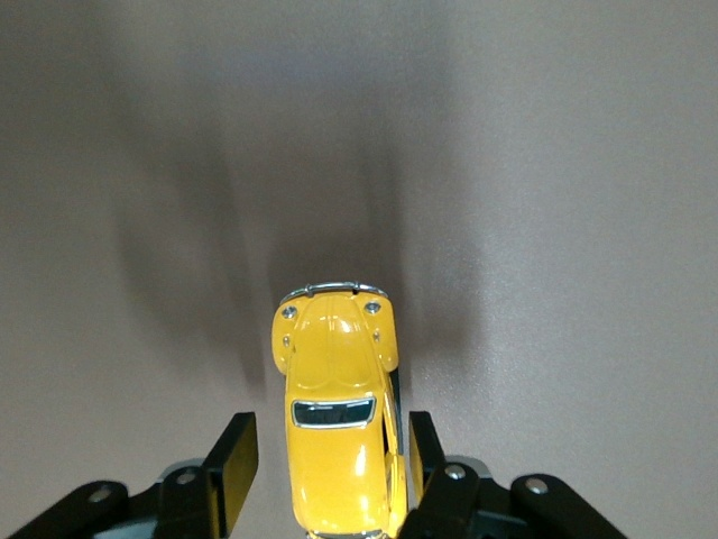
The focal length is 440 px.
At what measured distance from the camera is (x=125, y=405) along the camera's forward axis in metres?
0.19

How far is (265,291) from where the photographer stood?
0.18 m

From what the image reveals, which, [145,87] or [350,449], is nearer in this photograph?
[350,449]

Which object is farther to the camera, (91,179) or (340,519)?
(91,179)

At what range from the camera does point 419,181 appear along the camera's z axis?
0.17 metres

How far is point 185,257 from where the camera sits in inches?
6.96

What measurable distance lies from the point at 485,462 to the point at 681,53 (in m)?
0.17

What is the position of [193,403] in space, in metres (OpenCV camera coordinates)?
(-0.073, 0.057, 0.187)

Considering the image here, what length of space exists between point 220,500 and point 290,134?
12.5cm

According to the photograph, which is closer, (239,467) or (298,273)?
(239,467)

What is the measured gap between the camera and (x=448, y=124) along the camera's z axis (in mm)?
161

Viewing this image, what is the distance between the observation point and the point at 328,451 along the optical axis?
0.485 ft

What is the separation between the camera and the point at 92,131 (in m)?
0.17

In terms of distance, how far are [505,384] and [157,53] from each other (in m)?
0.19

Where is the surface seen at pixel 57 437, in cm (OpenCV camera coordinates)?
(-13.7, 7.5, 19.4)

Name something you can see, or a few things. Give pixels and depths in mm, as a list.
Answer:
- car (333,371): 151 mm

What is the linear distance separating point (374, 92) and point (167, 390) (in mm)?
150

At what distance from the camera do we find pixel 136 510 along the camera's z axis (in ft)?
0.35
